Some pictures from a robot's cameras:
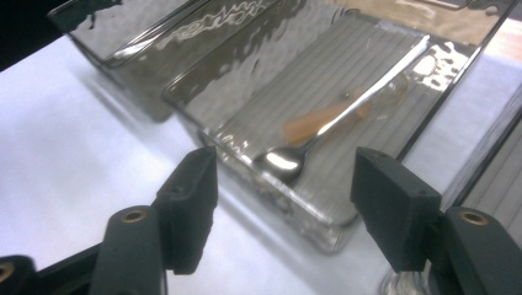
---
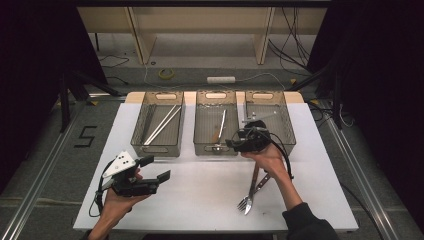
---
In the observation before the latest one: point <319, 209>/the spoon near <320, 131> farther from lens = The spoon near <320, 131>
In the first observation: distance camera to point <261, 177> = 0.147m
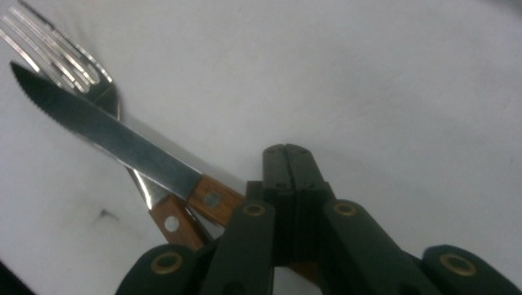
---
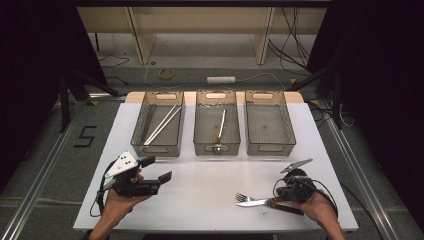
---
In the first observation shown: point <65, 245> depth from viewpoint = 0.219m
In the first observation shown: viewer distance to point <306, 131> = 0.242m
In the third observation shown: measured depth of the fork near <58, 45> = 0.131m
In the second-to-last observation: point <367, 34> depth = 0.119m
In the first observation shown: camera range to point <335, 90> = 0.263m
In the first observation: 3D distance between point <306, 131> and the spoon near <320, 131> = 0.012m
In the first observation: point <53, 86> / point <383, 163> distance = 0.399m
